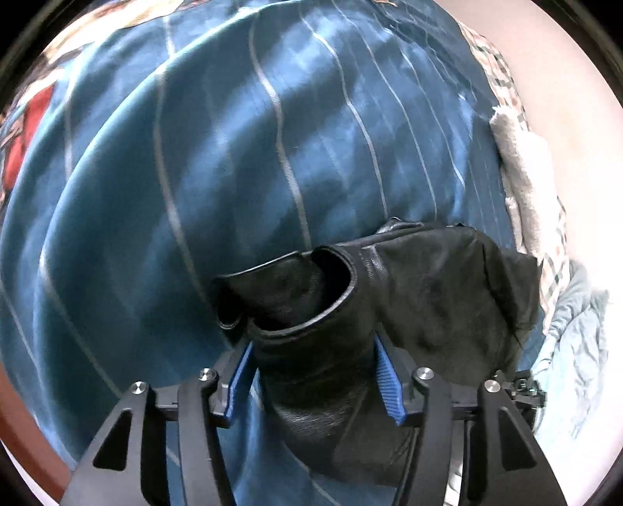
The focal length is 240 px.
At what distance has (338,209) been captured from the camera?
0.139 metres

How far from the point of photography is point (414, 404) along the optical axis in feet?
0.207

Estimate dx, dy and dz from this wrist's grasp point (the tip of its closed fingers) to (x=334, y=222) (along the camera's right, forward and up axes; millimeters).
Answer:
(12, 7, 59)

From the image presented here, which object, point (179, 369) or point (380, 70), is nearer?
point (179, 369)

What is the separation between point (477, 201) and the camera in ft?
0.832

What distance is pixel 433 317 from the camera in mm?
140

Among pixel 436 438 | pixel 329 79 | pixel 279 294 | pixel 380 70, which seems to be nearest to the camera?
pixel 436 438

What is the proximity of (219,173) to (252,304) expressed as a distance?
0.210 ft

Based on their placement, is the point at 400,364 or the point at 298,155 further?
the point at 298,155

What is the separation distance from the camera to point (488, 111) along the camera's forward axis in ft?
1.001

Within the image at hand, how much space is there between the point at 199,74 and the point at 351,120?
107 mm

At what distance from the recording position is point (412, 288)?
0.134 m

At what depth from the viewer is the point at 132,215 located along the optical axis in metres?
0.081

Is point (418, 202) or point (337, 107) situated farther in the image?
point (418, 202)

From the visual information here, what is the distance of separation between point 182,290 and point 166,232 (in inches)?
1.08

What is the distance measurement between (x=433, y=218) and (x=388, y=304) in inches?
4.80

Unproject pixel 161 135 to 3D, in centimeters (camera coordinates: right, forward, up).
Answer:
(-7.2, 8.2, 6.0)

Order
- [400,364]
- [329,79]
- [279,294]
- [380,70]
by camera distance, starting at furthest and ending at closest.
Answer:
[380,70] > [329,79] > [279,294] > [400,364]

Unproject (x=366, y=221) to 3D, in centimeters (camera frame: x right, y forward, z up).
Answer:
(3.4, 15.2, 2.8)

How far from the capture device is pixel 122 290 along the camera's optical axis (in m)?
0.079

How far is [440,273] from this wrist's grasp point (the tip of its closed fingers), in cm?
9.1

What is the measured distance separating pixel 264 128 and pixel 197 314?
0.102 metres

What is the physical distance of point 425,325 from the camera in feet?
0.451

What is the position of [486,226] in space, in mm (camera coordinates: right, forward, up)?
(245, 271, 53)

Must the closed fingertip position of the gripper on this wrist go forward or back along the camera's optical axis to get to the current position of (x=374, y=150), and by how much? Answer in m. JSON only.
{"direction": "forward", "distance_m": 0.027}

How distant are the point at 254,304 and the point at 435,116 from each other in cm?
26.6

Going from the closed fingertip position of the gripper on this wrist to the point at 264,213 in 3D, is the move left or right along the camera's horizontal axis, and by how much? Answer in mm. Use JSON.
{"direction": "left", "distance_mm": 25}
